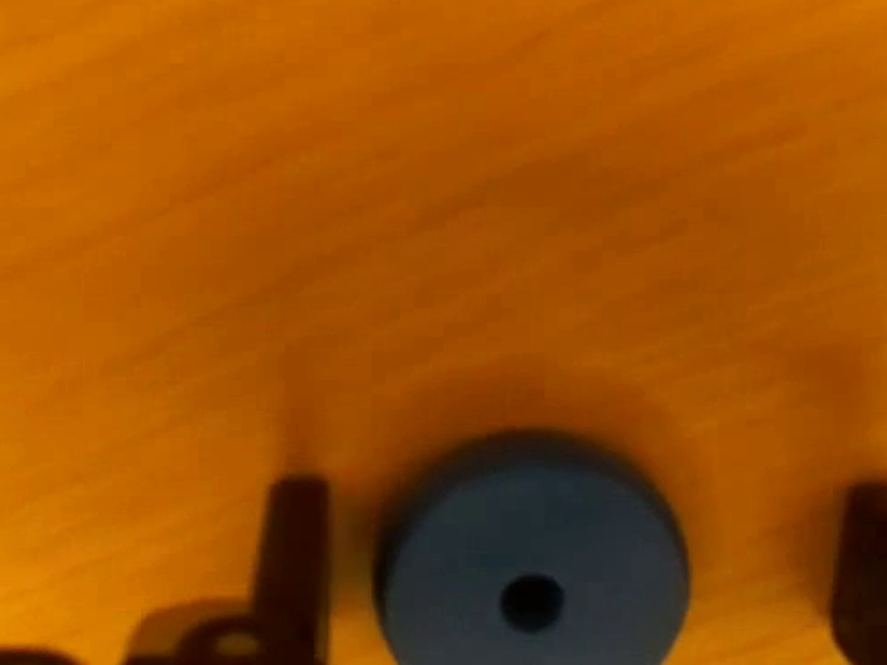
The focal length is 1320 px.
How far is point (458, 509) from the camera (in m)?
0.158
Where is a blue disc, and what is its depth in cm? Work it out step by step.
Pixel: (530, 566)
Opposite edges: (375, 580), (687, 580)
Size in pixels = 687 - 375 = 312 px
Physical size: about 3.8 cm
Depth = focal length * physical size / size in pixels = 1320 * 3.8 / 312 = 16.1 cm
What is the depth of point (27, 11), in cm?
14.4
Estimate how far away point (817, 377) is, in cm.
16.0
